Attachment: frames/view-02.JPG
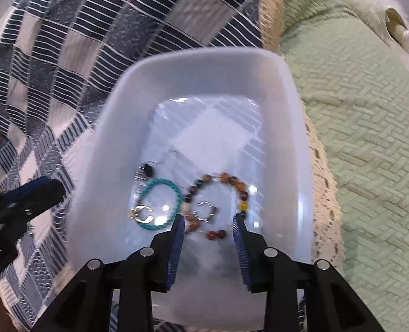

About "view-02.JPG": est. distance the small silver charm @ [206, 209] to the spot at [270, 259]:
119 millimeters
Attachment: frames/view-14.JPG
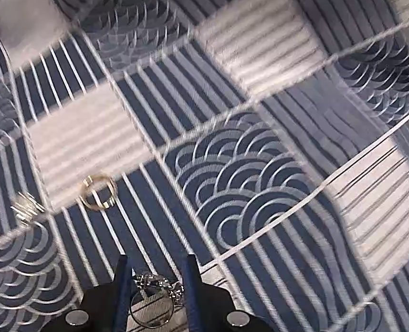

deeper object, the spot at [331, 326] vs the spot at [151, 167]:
The spot at [151, 167]
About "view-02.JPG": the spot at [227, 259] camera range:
162 millimeters
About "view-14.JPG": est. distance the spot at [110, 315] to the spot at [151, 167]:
108 millimeters
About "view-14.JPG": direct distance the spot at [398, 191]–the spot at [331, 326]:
98 millimeters
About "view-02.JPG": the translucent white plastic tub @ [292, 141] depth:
130 millimeters
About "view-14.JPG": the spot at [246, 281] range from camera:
144 millimeters
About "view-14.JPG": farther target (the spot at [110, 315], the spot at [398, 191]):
The spot at [398, 191]
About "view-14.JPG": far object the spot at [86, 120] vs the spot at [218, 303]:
The spot at [86, 120]
